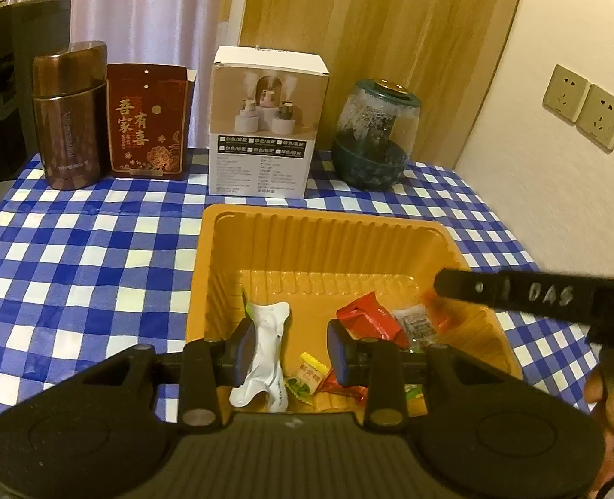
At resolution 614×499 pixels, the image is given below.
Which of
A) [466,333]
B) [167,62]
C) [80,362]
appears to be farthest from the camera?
[167,62]

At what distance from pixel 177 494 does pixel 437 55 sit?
0.639 m

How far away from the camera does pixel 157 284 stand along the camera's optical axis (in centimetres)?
29.0

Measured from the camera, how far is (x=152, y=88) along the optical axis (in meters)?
0.319

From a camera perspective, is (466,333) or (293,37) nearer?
(466,333)

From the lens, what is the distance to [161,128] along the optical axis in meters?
0.360

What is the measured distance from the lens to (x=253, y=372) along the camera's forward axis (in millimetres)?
230

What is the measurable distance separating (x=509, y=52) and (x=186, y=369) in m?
0.733

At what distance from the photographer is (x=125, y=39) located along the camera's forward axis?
0.907 m

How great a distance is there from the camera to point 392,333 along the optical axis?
0.893 feet

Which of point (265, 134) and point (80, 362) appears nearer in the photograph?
point (80, 362)

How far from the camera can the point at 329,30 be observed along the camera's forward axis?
1.338 feet

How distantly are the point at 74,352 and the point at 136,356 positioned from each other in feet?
0.678

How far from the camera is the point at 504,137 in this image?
52.6cm

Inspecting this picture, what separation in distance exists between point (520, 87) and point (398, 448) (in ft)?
2.206

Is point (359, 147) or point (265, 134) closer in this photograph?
point (265, 134)

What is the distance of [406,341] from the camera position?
28.2cm

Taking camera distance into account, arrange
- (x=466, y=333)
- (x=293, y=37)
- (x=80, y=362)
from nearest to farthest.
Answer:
1. (x=80, y=362)
2. (x=466, y=333)
3. (x=293, y=37)

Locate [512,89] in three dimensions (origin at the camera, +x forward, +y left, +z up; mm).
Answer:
(483, -414, 317)

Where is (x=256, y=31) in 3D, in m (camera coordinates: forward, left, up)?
(0.384, 0.069, 0.318)

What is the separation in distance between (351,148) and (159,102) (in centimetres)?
27.6

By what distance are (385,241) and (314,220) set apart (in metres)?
0.086

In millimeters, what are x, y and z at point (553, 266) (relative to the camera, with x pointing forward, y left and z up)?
(440, -435, -30)
